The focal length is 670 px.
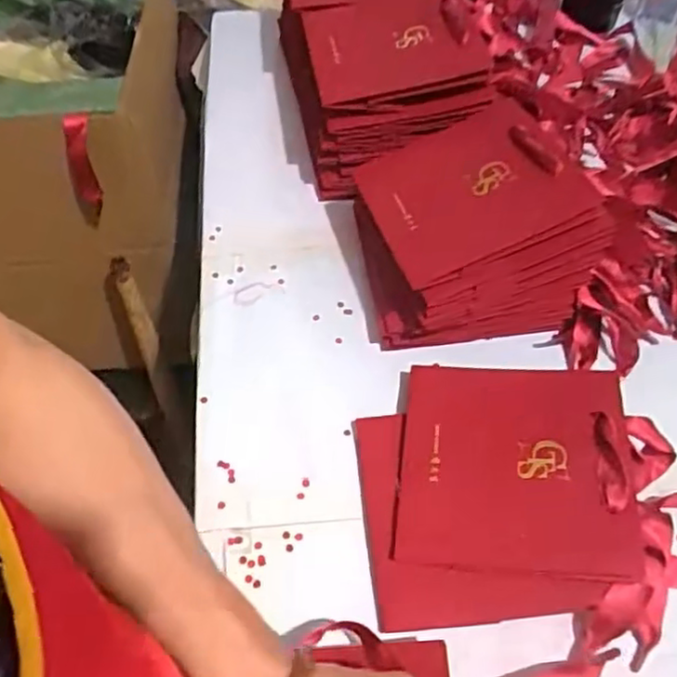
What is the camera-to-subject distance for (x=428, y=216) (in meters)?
0.487

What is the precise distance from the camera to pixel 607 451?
1.337 ft

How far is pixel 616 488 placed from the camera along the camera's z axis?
1.299 feet

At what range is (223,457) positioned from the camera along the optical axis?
45.5 cm

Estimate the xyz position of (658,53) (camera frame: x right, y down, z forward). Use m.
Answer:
(0.355, -0.316, 0.743)

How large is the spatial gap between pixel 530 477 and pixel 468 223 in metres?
0.175

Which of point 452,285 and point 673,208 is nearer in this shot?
point 452,285

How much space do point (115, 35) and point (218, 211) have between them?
0.668 m

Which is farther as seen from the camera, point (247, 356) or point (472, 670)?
point (247, 356)

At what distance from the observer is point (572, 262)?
0.470m

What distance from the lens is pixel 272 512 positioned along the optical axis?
0.432 metres

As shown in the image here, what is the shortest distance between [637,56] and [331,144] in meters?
0.366

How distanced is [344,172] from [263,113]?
0.566ft

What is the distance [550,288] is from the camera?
482mm

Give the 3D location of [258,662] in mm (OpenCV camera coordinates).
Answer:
(-32, 131, 270)

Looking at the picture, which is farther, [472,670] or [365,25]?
[365,25]

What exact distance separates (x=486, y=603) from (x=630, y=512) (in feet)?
0.325

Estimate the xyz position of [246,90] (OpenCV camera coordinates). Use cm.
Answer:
(-9.8, -26.6, 71.8)

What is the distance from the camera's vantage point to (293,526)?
0.427 metres

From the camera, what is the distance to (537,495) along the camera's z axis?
0.408 metres

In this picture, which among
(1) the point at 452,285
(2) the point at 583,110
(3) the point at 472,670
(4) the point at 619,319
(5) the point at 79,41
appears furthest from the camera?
(5) the point at 79,41

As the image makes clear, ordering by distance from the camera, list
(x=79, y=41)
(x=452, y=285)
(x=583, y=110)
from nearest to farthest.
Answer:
(x=452, y=285), (x=583, y=110), (x=79, y=41)

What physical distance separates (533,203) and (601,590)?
0.806 feet
